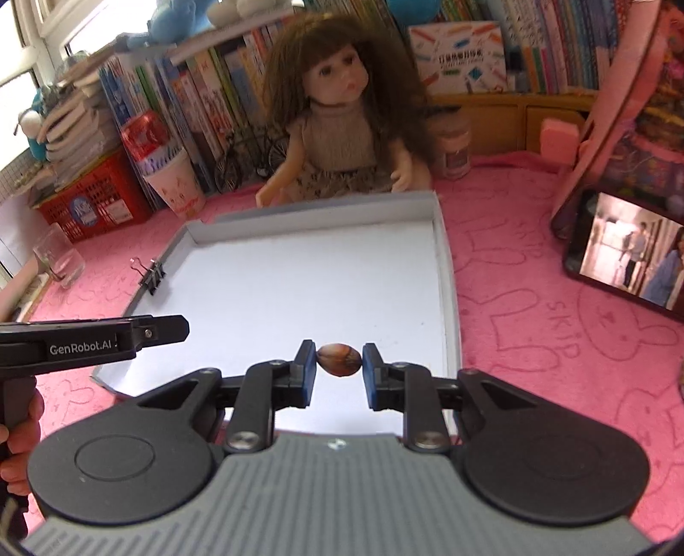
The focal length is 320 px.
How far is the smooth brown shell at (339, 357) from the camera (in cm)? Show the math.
Actual span ≈ 1.5 cm
Edges: (339, 343), (339, 377)
Span in pixels = 377 − 343 = 34 px
Depth = focal length × actual span / span in pixels = 320 × 1.5 / 34 = 14.1 cm
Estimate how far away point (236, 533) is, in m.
0.033
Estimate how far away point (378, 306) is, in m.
0.252
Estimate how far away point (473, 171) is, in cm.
36.8
